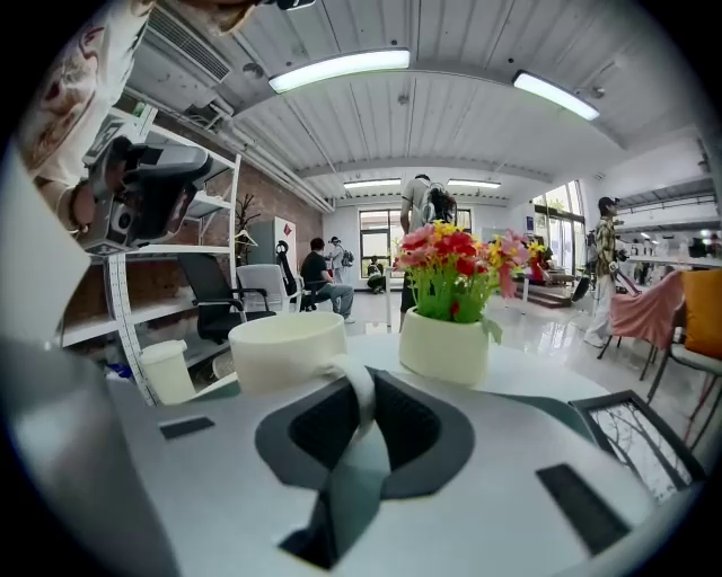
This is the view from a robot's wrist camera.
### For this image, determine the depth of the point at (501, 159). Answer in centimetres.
Roughly 231 centimetres.

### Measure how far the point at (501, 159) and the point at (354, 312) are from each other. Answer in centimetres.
Roughly 412 centimetres.

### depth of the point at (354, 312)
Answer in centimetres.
Roughly 298 centimetres.

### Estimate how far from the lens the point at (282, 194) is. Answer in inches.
Roughly 120 inches.

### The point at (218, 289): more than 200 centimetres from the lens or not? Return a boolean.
False

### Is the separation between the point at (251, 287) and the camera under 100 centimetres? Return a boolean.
False

